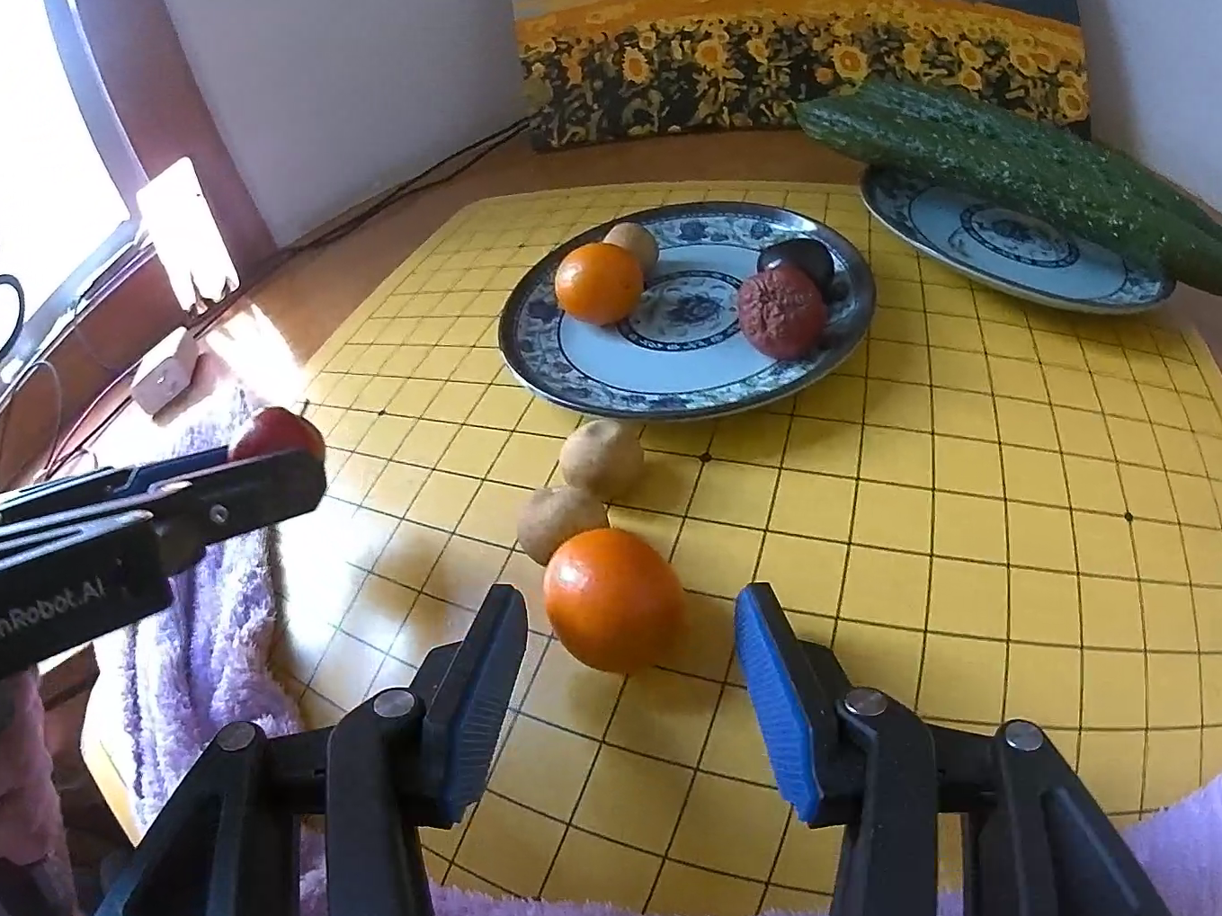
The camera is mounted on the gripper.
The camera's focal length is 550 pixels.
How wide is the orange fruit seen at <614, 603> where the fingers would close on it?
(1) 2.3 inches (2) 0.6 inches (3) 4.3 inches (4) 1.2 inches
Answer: (4)
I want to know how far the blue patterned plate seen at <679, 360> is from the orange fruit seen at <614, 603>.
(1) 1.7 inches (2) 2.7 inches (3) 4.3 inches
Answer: (3)
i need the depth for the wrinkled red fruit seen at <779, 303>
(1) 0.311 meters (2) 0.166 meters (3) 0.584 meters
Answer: (2)
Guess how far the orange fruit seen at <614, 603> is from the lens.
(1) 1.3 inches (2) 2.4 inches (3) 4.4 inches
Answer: (3)
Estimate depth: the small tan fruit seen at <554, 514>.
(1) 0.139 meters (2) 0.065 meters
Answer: (1)
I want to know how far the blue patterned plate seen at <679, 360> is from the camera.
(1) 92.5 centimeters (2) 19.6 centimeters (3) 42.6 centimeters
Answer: (2)
